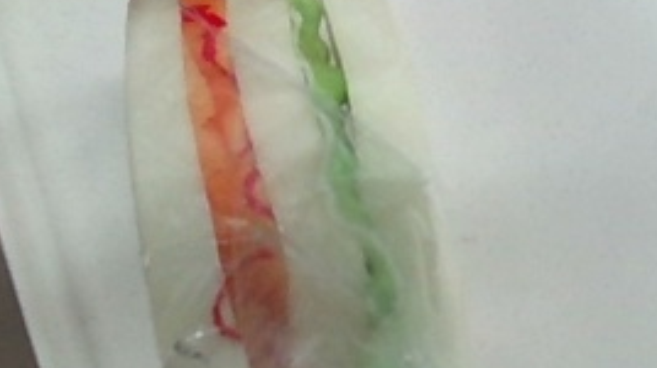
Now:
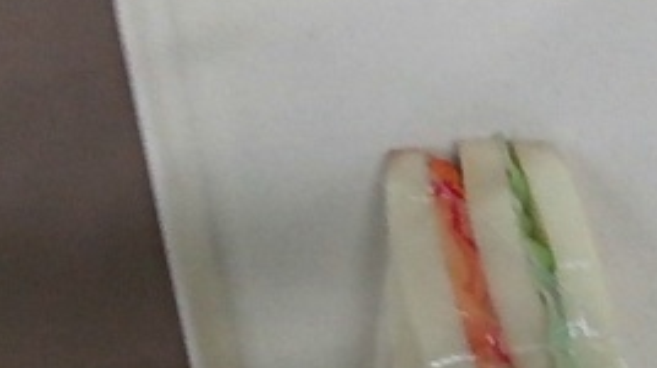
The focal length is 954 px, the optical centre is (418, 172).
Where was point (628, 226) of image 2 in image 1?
[463, 233]
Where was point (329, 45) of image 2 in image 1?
hidden
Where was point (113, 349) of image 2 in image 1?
out of view
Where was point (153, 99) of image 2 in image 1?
out of view
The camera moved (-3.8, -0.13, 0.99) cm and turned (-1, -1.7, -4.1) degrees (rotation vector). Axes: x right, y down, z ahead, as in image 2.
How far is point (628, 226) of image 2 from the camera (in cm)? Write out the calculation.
Match in image 1: (463, 233)
Lens distortion: small
Without the rotation = (463, 233) rotated by (1, 1.7, 4.1) degrees = (487, 220)
Shift in x = 487 - 628 = -141 px
Pixels from centre = 487 - 418 = 69 px
Depth = (focal length × move right - pixels from centre × move ahead) / shift = (954 × (-3.8) - 69 × 0.99) / (-141) = (-3625.2 - 68.31) / (-141) = -3693.51 / (-141) = 26.2 cm
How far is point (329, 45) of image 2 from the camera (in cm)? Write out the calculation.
Match in image 1: hidden, so can't triangulate
Estimated depth ≈ 25.5 cm
